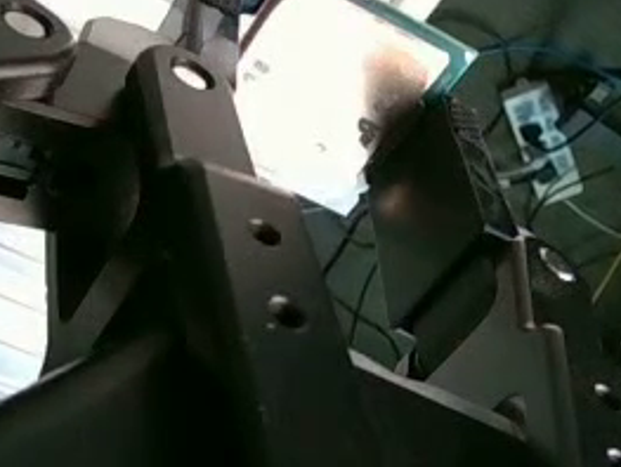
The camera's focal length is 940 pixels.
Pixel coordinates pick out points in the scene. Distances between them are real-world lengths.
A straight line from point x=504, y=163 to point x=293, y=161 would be 1453 millimeters long.
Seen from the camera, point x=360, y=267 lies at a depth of 1702 millimeters.
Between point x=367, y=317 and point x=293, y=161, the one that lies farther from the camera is point x=367, y=317.
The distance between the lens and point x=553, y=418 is 97 millimeters.
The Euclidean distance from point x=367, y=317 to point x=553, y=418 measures 1690 millimeters.
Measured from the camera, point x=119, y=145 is 107 millimeters away.
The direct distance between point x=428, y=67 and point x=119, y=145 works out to 60 millimeters.
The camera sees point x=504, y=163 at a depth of 1568 millimeters.
